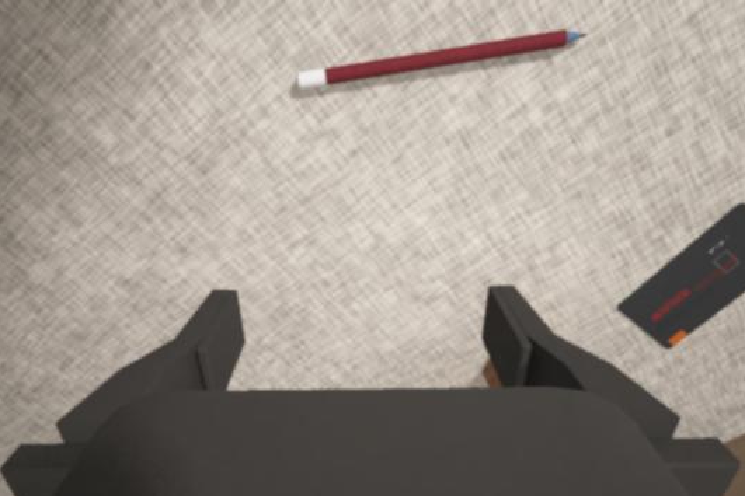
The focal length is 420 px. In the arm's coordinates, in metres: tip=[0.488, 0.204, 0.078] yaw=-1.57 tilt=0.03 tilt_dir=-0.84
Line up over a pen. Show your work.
Pen: at (437, 58)
Going straight down, the gripper lands at: (356, 201)
Offset right in the image ≈ 0.038 m
Offset up in the image ≈ 0.069 m
Image right, in the arm's axes = (cos(yaw), sin(yaw)) = (cos(-1.57), sin(-1.57)) = (0.001, -1.000)
Image up, in the arm's axes = (-sin(yaw), cos(yaw)) = (1.000, 0.001)
Move = offset right × image right + offset up × image up = 0.038 × (0.001, -1.000) + 0.069 × (1.000, 0.001) = (0.069, -0.038) m
New position = tip + move = (0.488, 0.204) + (0.069, -0.038) = (0.557, 0.166) m
Length of the move = √(0.069² + (-0.038)²) = 0.079 m
Already lined up (within 0.02 m)? 0.079 ≥ 0.02, so no
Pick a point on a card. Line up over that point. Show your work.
Card: at (706, 276)
Going straight down, the gripper lands at: (356, 201)
Offset right in the image ≈ 0.206 m
Offset up in the image ≈ -0.052 m
Image right, in the arm's axes = (cos(yaw), sin(yaw)) = (cos(-1.57), sin(-1.57)) = (0.001, -1.000)
Image up, in the arm's axes = (-sin(yaw), cos(yaw)) = (1.000, 0.001)
Move = offset right × image right + offset up × image up = 0.206 × (0.001, -1.000) + (-0.052) × (1.000, 0.001) = (-0.052, -0.206) m
New position = tip + move = (0.488, 0.204) + (-0.052, -0.206) = (0.436, -0.002) m
Length of the move = √((-0.052)² + (-0.206)²) = 0.212 m
Already lined up (within 0.02 m)? 0.212 ≥ 0.02, so no
